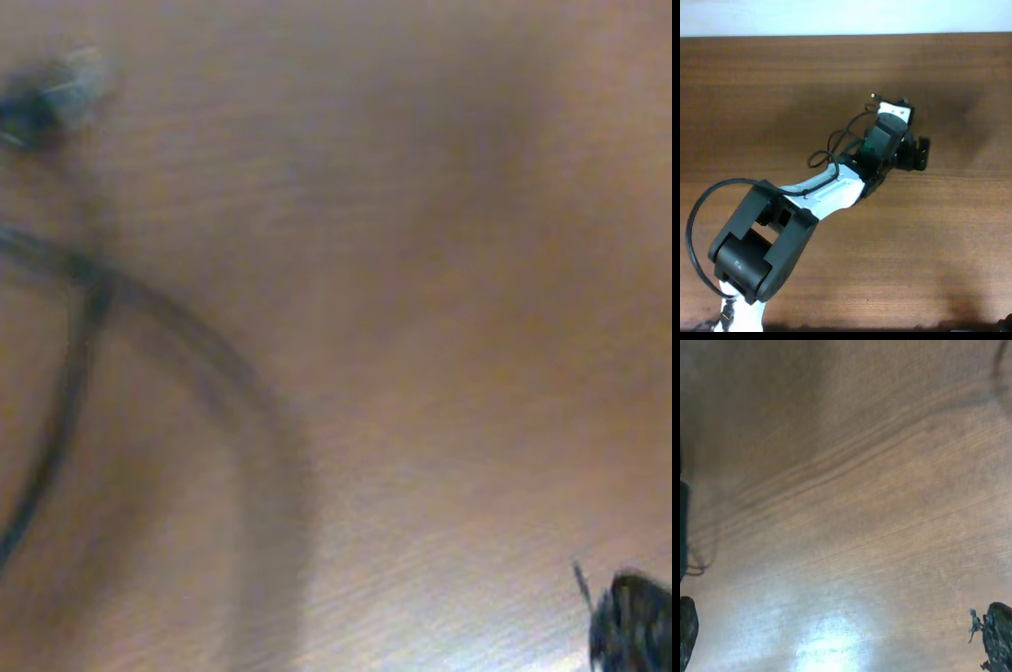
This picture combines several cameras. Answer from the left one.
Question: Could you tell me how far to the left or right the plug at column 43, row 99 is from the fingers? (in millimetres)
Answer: Left by 71 millimetres.

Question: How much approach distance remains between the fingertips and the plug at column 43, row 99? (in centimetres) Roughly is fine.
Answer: Around 13 centimetres.

